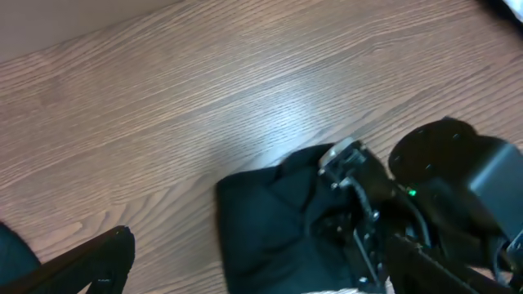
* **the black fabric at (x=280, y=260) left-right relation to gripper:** Right.
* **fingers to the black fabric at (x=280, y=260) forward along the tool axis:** 189 millimetres.
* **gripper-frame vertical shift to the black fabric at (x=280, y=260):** 229 millimetres down.
